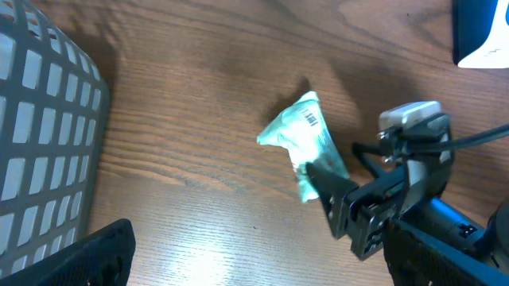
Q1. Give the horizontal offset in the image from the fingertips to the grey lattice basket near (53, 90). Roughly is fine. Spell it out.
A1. left fifteen centimetres

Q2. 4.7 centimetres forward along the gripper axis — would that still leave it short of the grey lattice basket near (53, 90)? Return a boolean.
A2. true

